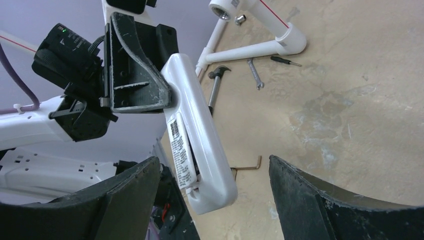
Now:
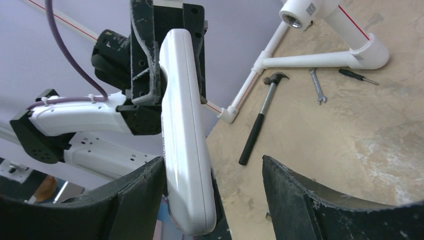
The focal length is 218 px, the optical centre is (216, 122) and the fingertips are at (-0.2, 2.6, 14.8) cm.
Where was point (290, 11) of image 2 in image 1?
[218, 4]
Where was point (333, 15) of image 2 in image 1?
[256, 7]
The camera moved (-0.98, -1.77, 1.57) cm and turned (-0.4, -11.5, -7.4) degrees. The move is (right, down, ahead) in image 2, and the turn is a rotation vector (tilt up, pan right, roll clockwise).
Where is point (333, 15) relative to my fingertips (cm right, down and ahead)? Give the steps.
In image 1: (256, 7)
Lens distortion: small, but the shift is too small to rely on once the turn is undone
Depth ≈ 25.9 cm
Right of the camera ≈ 14.2 cm
Down from the camera ≈ -12.9 cm
Offset = (right, down, depth) - fingertips = (14.2, -12.9, 25.9) - (-0.2, 2.6, 14.8) = (14.4, -15.5, 11.1) cm
Between the fingers? no
